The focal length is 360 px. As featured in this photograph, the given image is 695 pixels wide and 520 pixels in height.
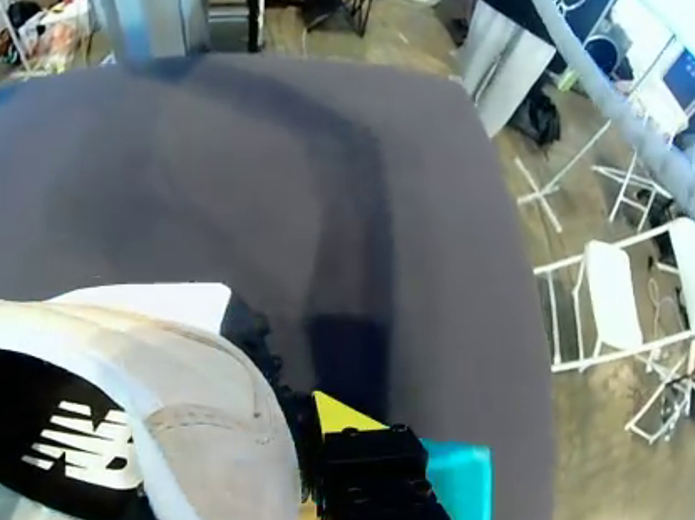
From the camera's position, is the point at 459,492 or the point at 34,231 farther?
the point at 34,231

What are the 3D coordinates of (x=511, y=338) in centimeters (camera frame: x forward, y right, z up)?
(45.0, 23.3, -10.7)

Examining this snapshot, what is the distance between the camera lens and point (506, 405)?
1.339ft

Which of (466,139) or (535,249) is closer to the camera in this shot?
(466,139)

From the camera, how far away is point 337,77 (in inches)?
23.18

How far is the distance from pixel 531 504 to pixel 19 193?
88.9 centimetres

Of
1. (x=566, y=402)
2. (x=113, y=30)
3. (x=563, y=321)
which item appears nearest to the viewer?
(x=113, y=30)

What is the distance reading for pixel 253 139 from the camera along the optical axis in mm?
487

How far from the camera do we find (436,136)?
1.896 ft

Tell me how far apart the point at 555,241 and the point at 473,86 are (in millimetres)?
903

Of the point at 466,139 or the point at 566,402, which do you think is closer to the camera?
the point at 466,139

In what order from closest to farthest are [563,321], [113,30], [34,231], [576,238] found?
[34,231]
[113,30]
[563,321]
[576,238]

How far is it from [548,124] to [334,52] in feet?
4.586

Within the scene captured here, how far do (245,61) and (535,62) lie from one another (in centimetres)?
137.5

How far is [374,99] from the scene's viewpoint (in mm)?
582

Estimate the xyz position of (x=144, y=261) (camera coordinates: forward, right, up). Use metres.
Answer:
(0.378, -0.243, -0.002)

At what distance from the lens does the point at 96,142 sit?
428 mm

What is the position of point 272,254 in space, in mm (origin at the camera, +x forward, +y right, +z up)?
(420, -90, 6)

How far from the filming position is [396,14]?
90.47 inches

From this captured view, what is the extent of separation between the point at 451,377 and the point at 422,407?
0.175 feet

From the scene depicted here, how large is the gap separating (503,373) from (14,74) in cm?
296.3

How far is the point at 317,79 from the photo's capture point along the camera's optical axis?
0.576 metres

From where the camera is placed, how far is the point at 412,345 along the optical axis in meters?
0.414
